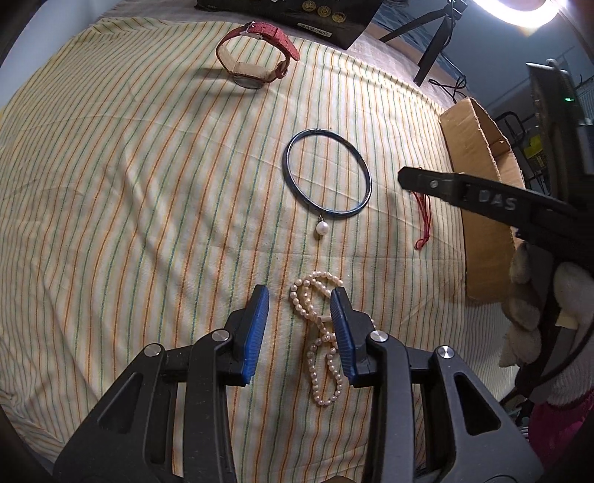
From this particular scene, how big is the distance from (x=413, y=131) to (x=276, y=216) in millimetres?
197

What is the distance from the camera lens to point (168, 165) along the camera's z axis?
118mm

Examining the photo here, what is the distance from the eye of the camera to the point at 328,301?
0.136 meters

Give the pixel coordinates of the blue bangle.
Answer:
(329,175)

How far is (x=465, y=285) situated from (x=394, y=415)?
0.707 ft

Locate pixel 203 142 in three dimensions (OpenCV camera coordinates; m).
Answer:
(-0.060, -0.059, 0.129)

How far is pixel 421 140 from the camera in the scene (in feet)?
0.716

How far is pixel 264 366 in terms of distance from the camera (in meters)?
0.114

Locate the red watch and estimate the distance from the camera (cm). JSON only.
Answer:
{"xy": [256, 56], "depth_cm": 16.5}

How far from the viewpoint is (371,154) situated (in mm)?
179

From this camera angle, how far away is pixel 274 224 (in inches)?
5.29

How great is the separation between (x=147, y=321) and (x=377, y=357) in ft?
0.366

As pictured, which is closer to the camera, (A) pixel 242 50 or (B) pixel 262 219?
(B) pixel 262 219

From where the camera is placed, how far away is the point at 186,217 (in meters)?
0.117

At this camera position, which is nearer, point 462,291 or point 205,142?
point 205,142

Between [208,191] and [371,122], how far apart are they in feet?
0.530

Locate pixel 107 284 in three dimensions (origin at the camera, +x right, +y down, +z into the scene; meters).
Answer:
(-0.104, 0.028, 0.092)

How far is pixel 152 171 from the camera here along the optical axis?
0.373 ft

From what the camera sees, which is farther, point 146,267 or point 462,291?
point 462,291
